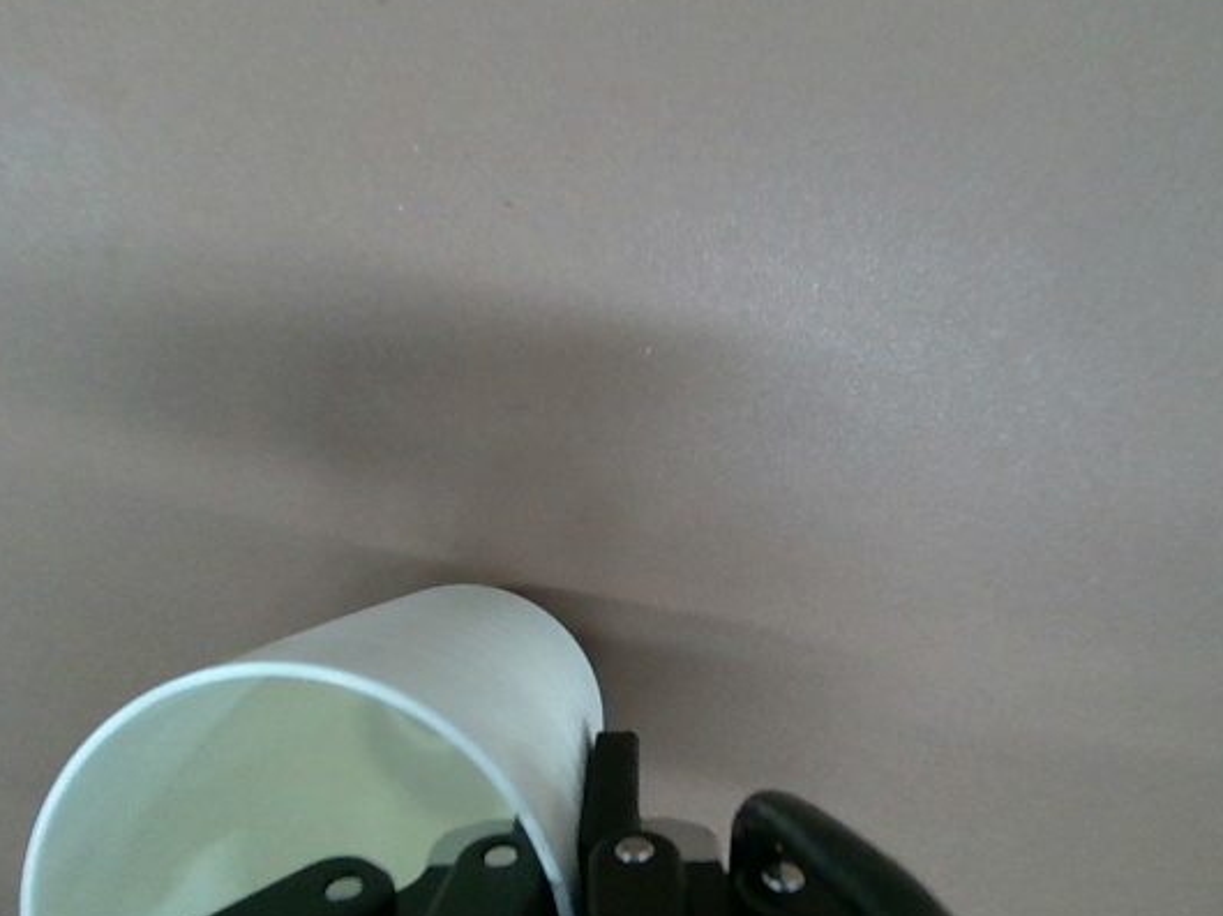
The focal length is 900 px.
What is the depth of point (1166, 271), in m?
0.19
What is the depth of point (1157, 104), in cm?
18.4
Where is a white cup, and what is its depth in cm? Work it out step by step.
Pixel: (432, 714)
Edge pixels: (49, 793), (580, 793)
Size in pixels = 580 - 49 = 531 px
True size ~ 7.1 cm
Depth = focal length * true size / size in pixels = 900 * 7.1 / 531 = 12.0 cm
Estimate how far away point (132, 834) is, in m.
0.13
